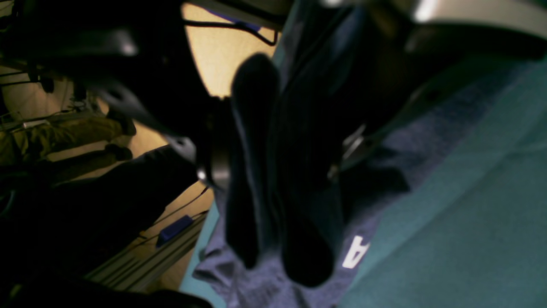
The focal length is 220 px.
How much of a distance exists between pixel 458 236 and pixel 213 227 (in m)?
0.26

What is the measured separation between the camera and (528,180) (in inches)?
5.36

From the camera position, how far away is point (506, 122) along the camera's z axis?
5.31 inches

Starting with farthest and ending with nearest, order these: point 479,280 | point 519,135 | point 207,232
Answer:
1. point 207,232
2. point 479,280
3. point 519,135

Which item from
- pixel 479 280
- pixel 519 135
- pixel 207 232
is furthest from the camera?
pixel 207 232

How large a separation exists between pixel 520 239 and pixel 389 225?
79mm

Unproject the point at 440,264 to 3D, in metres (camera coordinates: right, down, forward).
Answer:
(0.127, 0.085, 0.176)

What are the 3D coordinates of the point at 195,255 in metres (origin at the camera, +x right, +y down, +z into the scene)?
(-0.118, 0.156, 0.345)

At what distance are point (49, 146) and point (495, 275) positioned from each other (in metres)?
1.91

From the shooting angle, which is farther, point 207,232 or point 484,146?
point 207,232

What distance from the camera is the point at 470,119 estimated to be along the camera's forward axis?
0.14 meters

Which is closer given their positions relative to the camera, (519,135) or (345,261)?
(519,135)

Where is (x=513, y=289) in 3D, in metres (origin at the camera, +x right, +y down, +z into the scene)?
(0.173, 0.098, 0.154)

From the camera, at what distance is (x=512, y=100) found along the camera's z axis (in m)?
0.13

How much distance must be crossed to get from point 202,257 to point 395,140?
0.985ft

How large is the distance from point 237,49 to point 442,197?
108.9cm

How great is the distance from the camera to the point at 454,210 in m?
0.16

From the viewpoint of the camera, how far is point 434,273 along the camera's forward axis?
18.0 centimetres

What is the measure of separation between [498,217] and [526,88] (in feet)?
0.27

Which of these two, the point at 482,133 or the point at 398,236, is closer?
the point at 482,133

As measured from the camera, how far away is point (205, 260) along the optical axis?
31.1 centimetres

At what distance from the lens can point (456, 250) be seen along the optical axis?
0.17 meters

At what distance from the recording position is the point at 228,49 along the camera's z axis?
1.09 m
